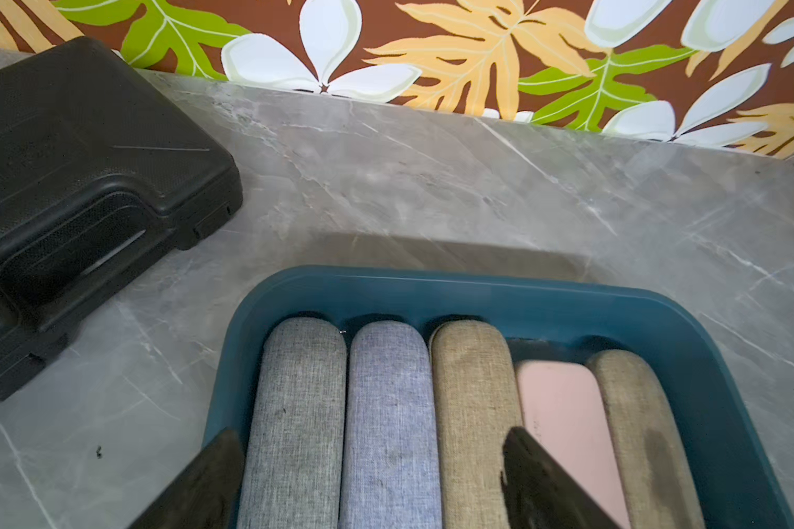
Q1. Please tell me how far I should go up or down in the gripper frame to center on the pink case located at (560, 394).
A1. 0.122 metres down

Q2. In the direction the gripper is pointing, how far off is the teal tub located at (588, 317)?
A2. 0.177 metres

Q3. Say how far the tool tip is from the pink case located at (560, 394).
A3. 0.227 metres

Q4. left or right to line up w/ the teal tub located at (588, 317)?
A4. right

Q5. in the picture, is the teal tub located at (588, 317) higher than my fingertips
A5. yes

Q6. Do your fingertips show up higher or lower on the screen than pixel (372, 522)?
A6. higher

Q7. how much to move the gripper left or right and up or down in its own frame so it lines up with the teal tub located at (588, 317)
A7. 0.182 metres right, then 0.093 metres down

